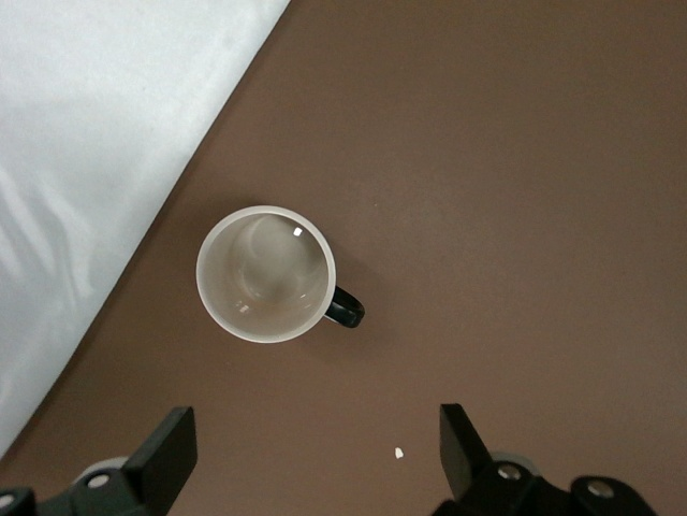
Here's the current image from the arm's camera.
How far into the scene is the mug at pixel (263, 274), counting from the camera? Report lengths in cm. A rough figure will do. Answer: about 37 centimetres
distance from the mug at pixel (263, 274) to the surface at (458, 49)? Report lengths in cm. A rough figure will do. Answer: about 26 centimetres
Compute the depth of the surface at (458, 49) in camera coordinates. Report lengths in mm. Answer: about 356 millimetres
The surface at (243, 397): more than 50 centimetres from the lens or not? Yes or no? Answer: no
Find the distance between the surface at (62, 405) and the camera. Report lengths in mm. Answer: about 374 millimetres
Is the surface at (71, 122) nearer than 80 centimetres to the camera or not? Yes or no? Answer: yes
